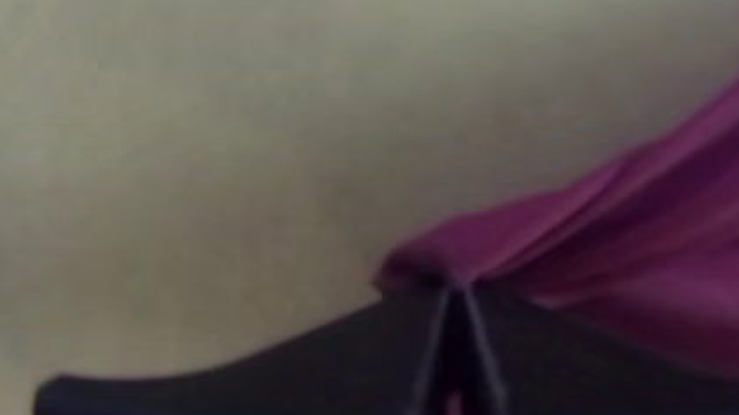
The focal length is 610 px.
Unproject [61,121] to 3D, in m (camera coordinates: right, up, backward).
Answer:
(-0.091, 0.022, -0.162)

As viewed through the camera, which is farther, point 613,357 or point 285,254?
point 285,254

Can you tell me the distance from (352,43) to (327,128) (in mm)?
23

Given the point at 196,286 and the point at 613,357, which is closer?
the point at 613,357

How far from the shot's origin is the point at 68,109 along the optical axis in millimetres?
162

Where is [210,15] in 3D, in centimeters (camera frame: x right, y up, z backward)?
(-4.4, 5.1, -15.7)

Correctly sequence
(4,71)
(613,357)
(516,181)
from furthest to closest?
1. (4,71)
2. (516,181)
3. (613,357)

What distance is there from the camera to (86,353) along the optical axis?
6.26 inches

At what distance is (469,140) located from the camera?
0.479 feet

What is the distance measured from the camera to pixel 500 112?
14.5cm

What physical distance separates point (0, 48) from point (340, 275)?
0.430 feet

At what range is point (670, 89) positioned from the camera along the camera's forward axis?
0.456 feet

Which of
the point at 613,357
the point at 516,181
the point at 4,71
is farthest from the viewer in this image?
the point at 4,71

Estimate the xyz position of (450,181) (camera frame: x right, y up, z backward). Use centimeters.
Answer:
(1.9, 0.6, -14.6)

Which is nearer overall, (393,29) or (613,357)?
(613,357)

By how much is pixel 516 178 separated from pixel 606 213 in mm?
23

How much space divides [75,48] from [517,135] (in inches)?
5.06

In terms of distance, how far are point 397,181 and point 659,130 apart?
0.219 feet

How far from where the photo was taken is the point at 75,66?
0.162 meters

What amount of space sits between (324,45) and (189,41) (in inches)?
1.51

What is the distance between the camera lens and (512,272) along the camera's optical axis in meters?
0.138

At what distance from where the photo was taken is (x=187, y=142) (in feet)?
0.512

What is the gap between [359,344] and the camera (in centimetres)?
7.1
